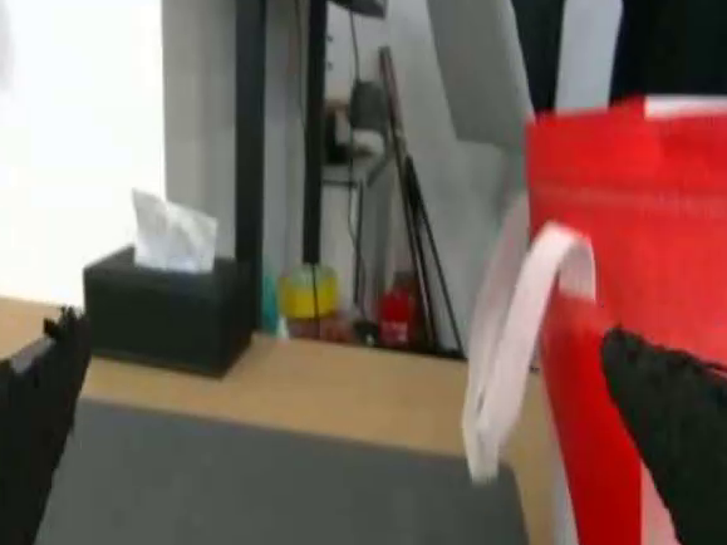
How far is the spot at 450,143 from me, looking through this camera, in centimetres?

303.3 cm.

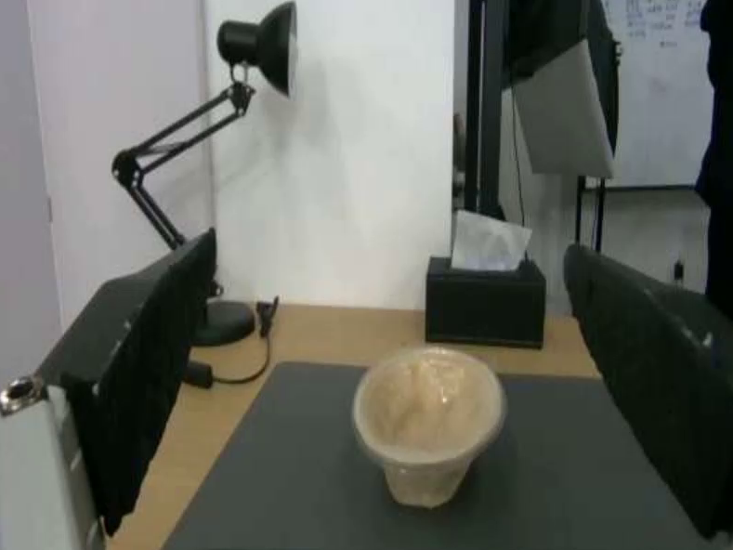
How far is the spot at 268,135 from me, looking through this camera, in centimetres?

96.6 cm.

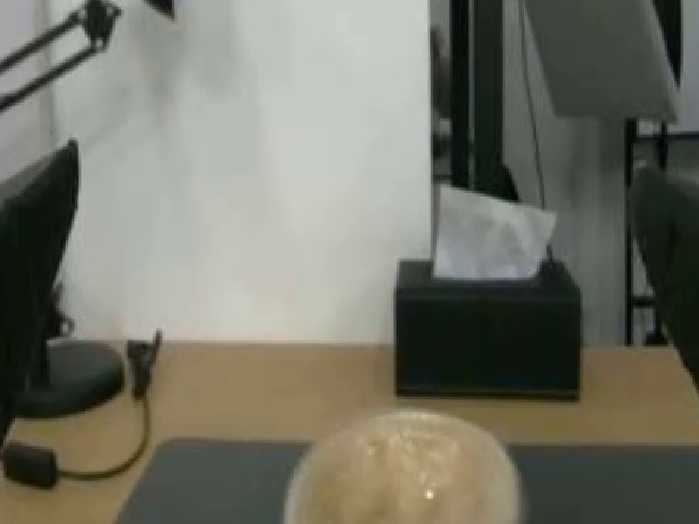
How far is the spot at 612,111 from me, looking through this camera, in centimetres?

206.5 cm.

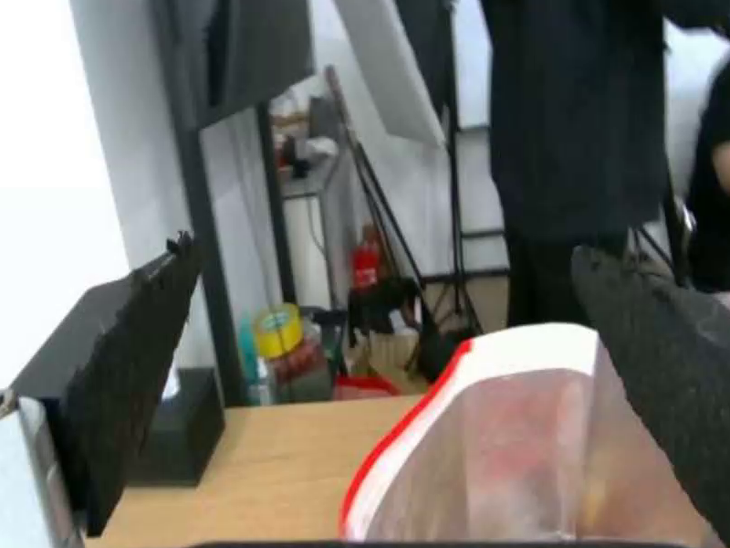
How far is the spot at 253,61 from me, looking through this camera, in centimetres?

85.7 cm.

